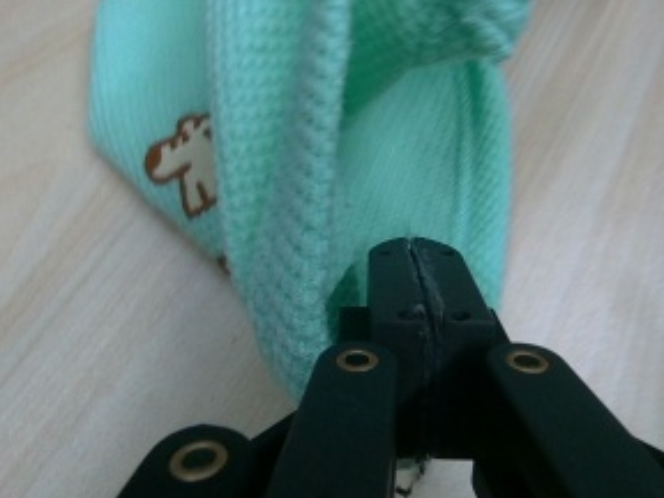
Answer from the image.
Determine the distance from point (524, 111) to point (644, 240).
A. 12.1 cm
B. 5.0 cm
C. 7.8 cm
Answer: B
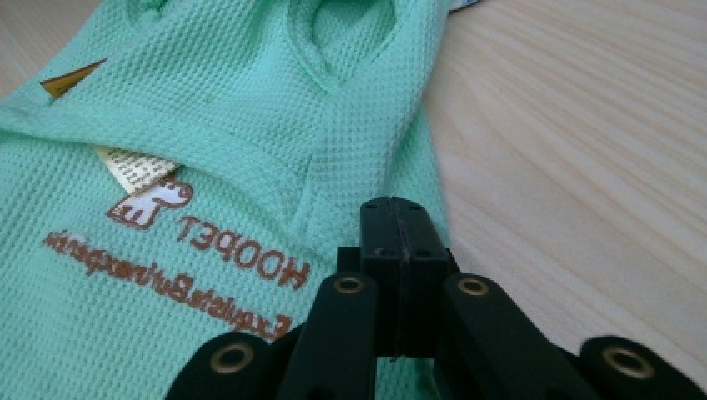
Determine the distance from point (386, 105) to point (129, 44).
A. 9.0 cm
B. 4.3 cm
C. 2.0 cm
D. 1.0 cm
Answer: A
